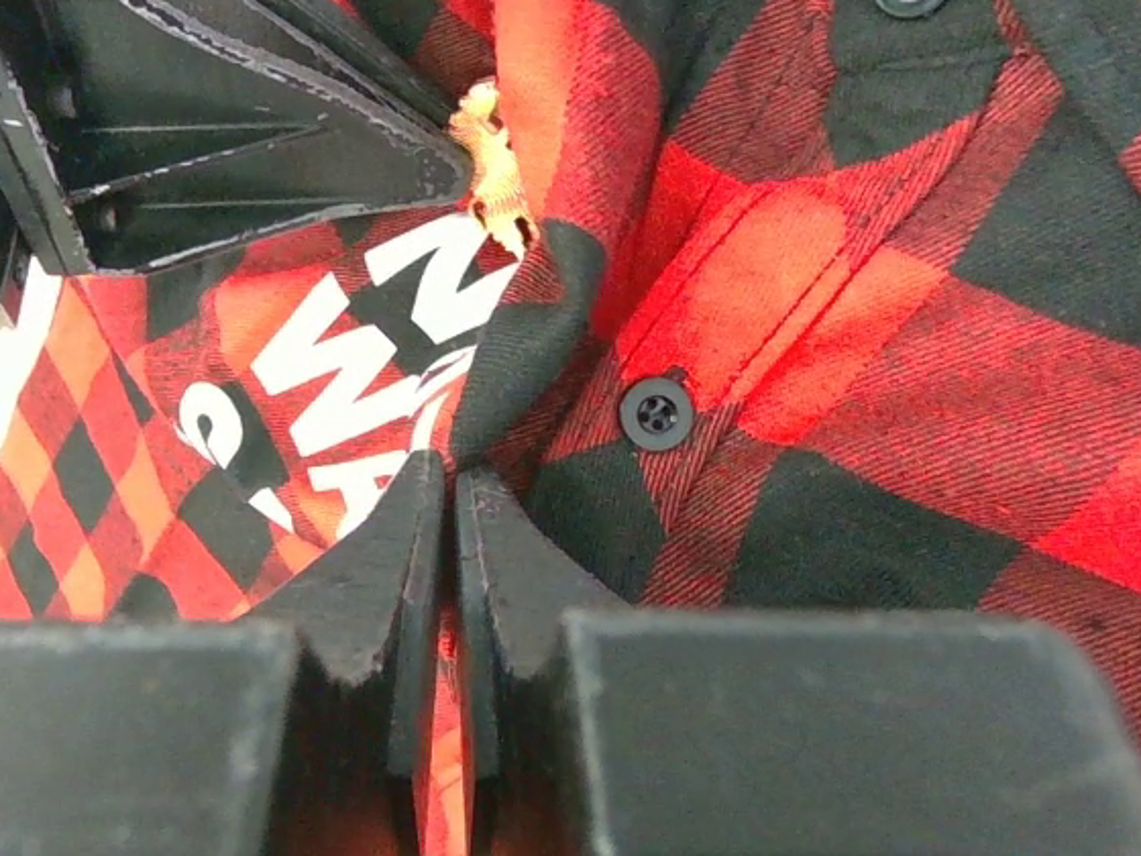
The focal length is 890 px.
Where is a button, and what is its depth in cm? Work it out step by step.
Pixel: (655, 410)
Edges: (620, 414), (693, 414)
Apparent size = 693 - 620 = 73 px
Actual size ≈ 1.3 cm
Distance from the camera = focal length · actual size / apparent size = 890 · 1.3 / 73 = 15.8 cm
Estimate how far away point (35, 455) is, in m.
0.397
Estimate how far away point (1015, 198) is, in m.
0.140
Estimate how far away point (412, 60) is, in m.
0.194
